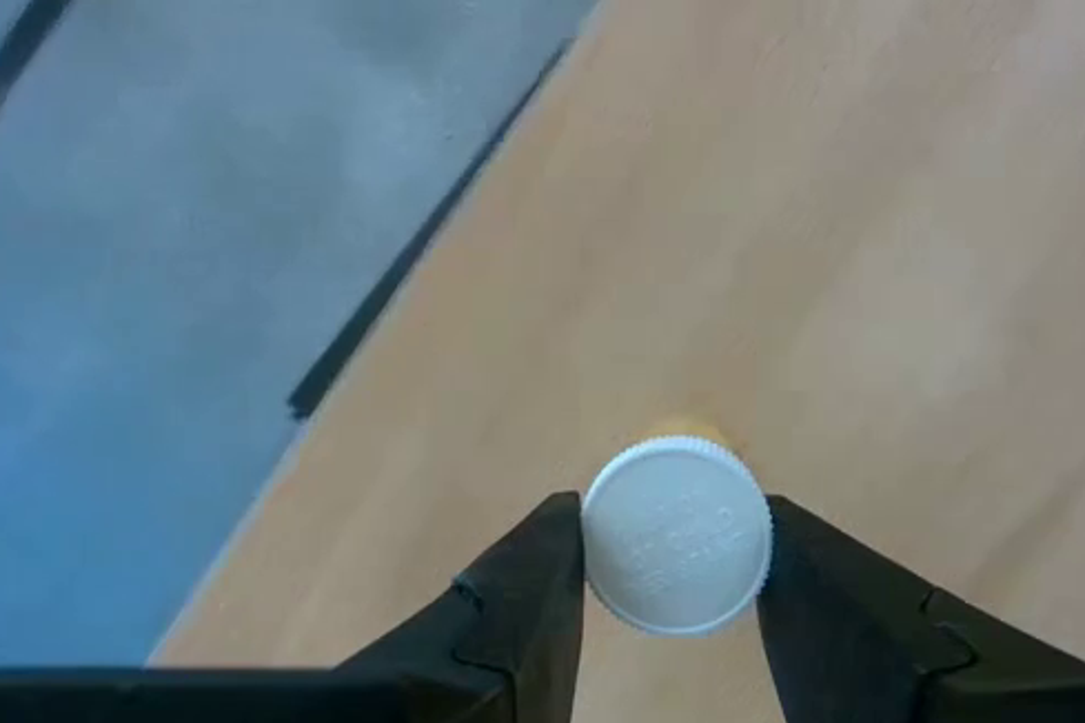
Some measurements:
Determine the physical width of the white ribbed cap located at column 675, row 535. Answer in a sentence.
Answer: Side to side, the width of the white ribbed cap located at column 675, row 535 is about 0.026 meters.
